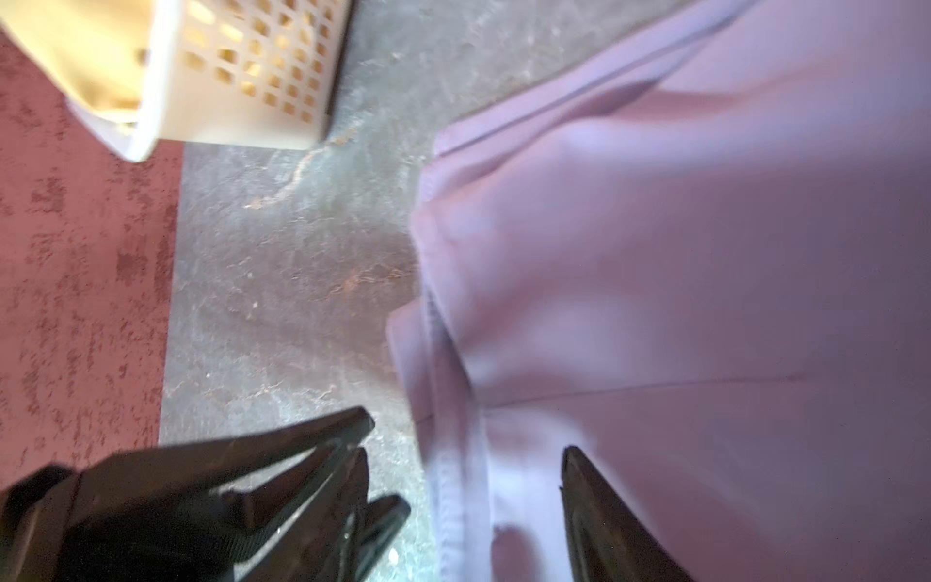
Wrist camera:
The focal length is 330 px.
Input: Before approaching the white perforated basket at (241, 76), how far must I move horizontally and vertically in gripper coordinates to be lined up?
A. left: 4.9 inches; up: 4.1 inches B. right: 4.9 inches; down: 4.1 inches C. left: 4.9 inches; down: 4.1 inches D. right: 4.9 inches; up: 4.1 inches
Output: A.
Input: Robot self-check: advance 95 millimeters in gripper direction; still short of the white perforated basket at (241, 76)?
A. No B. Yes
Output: B.
